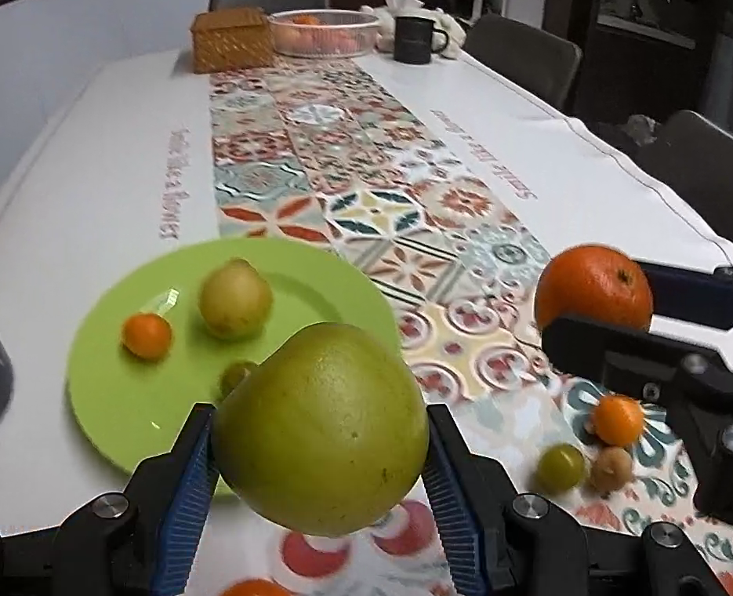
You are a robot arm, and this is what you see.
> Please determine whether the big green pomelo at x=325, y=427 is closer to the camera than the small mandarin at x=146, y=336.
yes
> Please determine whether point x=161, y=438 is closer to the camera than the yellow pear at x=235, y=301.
yes
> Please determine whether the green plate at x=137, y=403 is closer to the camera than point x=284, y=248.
yes
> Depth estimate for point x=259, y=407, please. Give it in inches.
3.6
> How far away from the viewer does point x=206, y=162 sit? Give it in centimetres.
52.8
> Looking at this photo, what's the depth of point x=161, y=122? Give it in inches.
24.8
